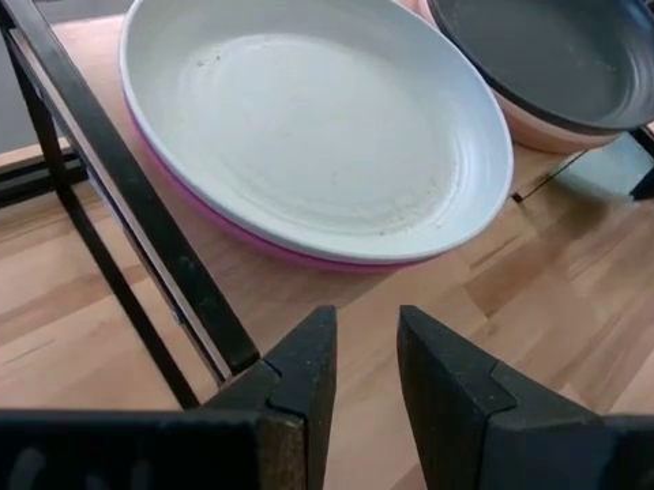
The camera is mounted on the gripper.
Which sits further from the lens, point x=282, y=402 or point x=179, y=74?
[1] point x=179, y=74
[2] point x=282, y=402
1
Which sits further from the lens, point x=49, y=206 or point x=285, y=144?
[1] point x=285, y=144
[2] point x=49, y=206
2
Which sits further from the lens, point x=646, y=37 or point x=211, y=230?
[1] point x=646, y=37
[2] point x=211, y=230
1
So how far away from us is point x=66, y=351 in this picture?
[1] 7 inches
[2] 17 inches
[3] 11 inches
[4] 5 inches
3
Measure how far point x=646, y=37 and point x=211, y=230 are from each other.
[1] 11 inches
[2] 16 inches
2
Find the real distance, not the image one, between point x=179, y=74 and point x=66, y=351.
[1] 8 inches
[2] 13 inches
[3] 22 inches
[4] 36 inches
1
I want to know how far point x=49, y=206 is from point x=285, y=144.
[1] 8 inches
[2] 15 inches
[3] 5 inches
1
